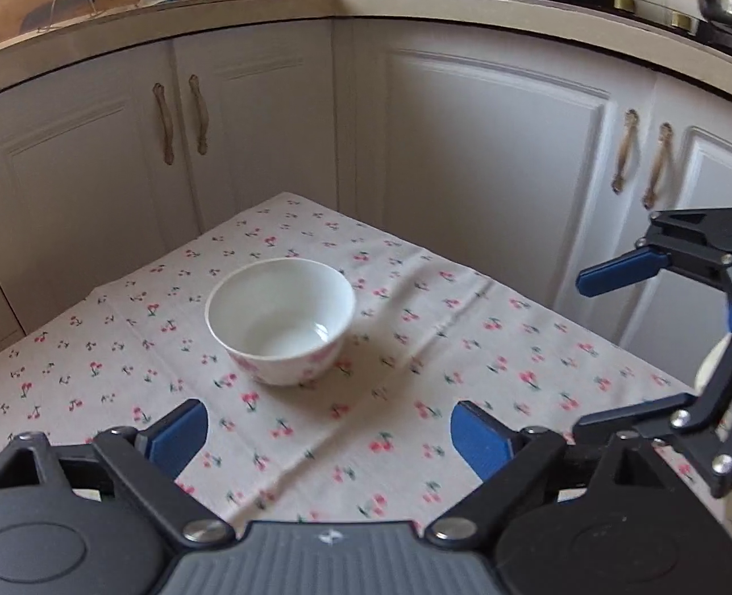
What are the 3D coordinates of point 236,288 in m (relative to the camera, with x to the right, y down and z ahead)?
(-0.101, -0.007, 0.323)

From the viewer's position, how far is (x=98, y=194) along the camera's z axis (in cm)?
55.0

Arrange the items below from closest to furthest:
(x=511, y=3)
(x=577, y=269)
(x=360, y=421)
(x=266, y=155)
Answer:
1. (x=360, y=421)
2. (x=511, y=3)
3. (x=577, y=269)
4. (x=266, y=155)

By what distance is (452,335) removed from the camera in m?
0.347

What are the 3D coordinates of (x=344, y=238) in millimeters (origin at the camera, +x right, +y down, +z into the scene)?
(-24, -65, 463)

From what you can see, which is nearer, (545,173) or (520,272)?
(545,173)

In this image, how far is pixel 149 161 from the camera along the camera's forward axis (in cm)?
60.4

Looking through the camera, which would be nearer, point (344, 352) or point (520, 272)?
point (344, 352)

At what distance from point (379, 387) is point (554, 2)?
0.572 metres

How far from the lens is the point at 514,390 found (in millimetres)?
302

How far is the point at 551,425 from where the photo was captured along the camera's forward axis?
27.7 cm

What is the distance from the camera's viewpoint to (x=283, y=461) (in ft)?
0.840

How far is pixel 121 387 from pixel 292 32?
71.2cm

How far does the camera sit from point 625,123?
1.730 ft

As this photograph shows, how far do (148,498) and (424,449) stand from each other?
8.86 inches

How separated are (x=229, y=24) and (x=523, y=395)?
65.7cm

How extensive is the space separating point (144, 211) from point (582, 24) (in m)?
0.746

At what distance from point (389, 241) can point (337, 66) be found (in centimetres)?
57.6

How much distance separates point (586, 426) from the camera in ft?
0.503

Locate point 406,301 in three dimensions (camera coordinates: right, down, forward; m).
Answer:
(0.037, 0.004, 0.381)

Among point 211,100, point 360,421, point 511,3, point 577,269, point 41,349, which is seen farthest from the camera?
point 577,269

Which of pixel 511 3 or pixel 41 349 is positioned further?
pixel 511 3

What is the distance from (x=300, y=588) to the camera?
0.142ft
